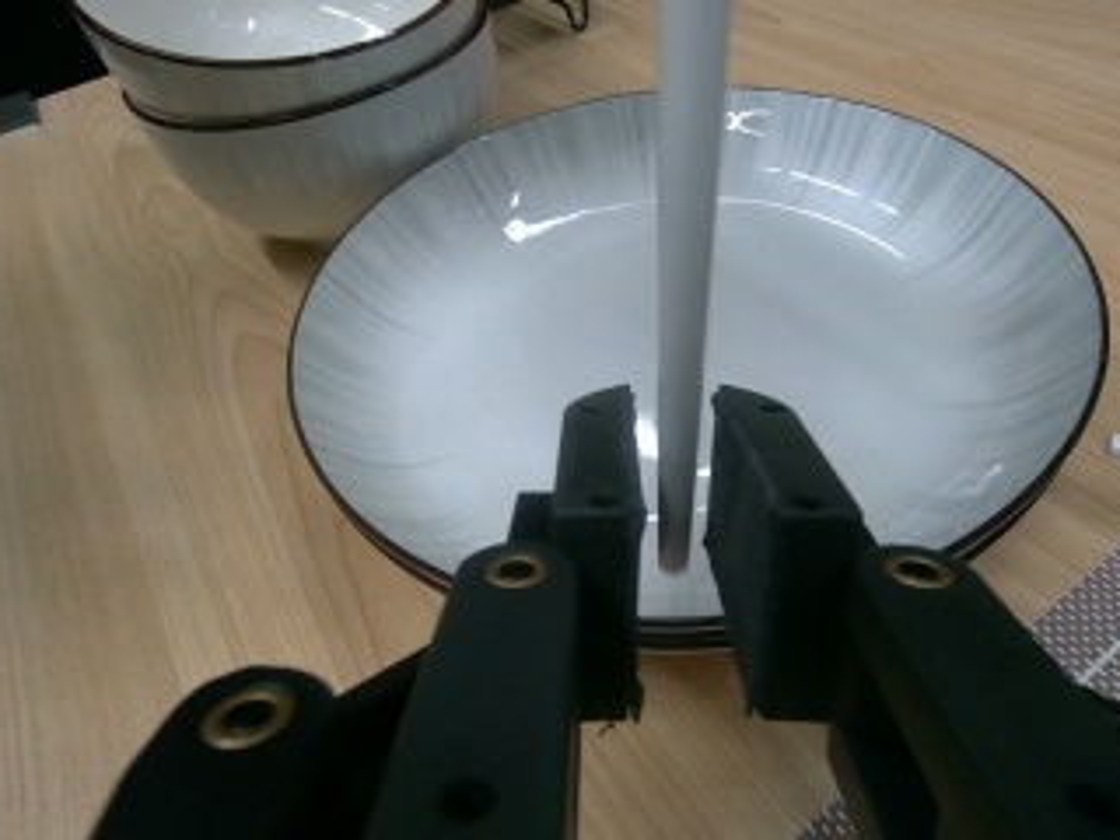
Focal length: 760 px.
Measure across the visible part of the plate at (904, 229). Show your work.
Actual size ~ 16.9 cm
Edges: (335, 490), (1063, 217)
Size in pixels = sqrt((1063 - 335)**2 + (490 - 217)**2) = 778 px
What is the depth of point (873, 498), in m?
0.158
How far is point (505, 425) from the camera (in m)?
0.190
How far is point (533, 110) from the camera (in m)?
0.325
